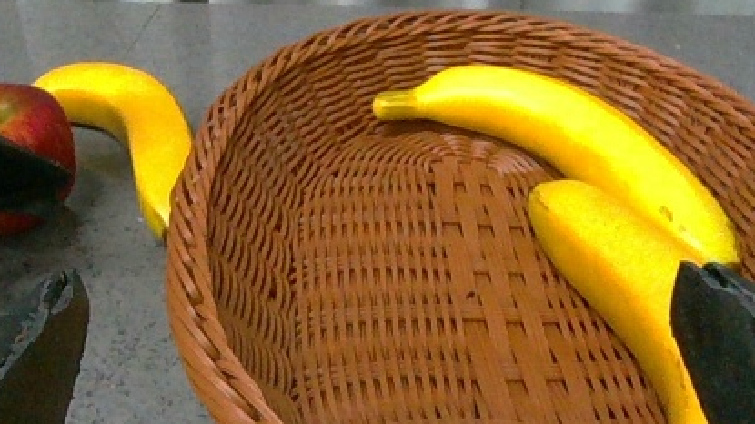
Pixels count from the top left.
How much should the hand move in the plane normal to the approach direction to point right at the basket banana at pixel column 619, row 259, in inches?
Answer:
right by 4.4; down by 4.4
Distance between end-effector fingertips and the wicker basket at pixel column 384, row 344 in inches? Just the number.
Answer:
7.5
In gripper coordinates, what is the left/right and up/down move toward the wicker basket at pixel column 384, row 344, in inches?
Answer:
right by 1.0; down by 5.7
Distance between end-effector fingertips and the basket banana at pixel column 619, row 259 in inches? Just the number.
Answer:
8.2
